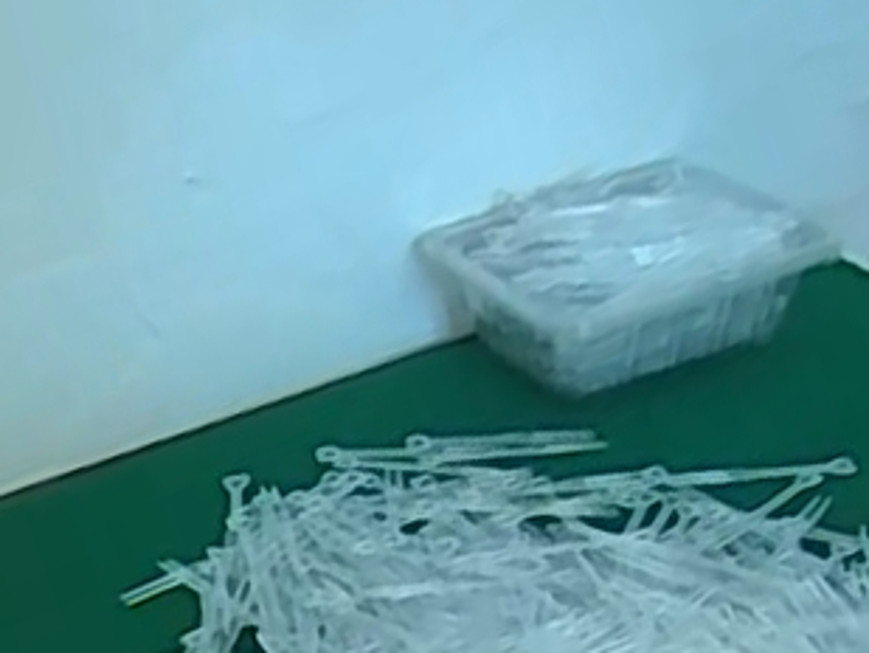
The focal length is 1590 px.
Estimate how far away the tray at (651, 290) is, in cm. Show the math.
Endpoints: (477, 336), (822, 226)
True size ≈ 18.2 cm
Apparent size = √((822 - 477)² + (336 - 226)²) = 362 px
Distance = focal length · true size / apparent size = 1590 · 18.2 / 362 = 79.9 cm
